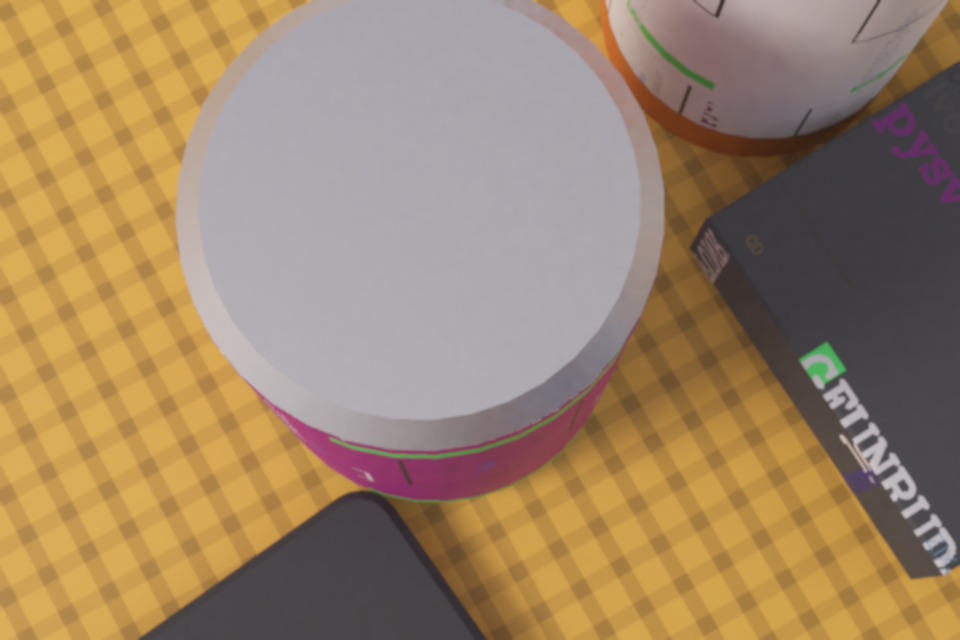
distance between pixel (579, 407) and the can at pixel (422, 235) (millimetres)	45
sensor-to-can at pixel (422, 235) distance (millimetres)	259
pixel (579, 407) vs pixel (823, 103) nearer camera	pixel (579, 407)
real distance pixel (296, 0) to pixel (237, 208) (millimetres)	133
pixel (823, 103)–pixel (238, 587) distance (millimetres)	149
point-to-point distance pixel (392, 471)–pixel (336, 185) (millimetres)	58
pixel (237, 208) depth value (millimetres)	260
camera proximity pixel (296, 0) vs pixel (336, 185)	pixel (336, 185)
